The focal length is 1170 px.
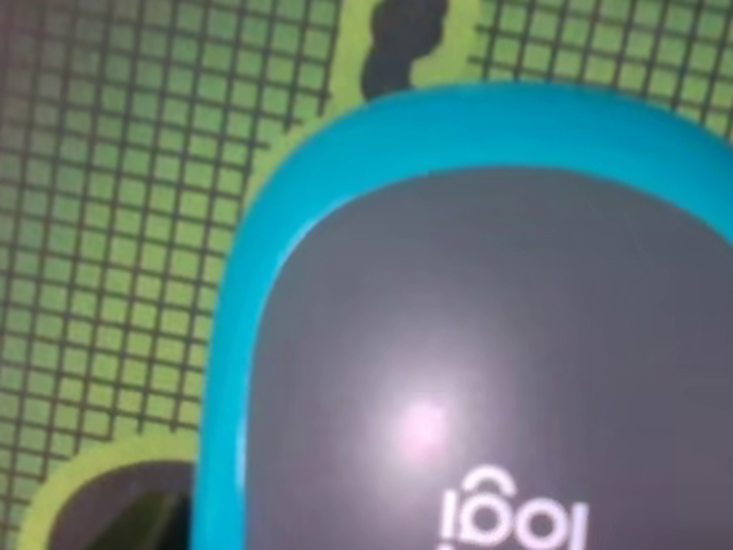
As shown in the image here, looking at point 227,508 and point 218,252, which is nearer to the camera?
point 227,508

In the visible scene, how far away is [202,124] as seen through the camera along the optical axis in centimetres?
13.9

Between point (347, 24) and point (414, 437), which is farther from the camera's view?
point (347, 24)

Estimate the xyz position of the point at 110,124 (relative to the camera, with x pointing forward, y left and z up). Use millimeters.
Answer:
(140, 30, 18)

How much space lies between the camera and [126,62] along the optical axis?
13.8 cm

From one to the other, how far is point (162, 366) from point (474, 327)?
0.205ft

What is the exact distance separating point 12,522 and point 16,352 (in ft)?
0.073

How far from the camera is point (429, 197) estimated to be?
0.316 feet

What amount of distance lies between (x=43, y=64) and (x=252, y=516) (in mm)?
67

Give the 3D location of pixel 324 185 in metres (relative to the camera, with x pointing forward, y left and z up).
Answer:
(0.100, 0.004, 0.008)

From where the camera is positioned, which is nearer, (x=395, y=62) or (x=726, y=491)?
(x=726, y=491)

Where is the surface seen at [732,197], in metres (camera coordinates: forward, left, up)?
(0.098, -0.031, 0.007)

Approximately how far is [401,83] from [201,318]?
0.038m

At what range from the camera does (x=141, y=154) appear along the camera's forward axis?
14.1cm

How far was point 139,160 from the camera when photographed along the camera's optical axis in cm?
14.1

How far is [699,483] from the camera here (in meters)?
0.094

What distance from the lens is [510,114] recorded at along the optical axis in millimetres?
100

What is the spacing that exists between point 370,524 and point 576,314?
0.93 inches

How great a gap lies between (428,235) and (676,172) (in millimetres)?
22

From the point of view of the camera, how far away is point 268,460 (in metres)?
0.098

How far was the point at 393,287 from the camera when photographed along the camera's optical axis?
9.5 cm
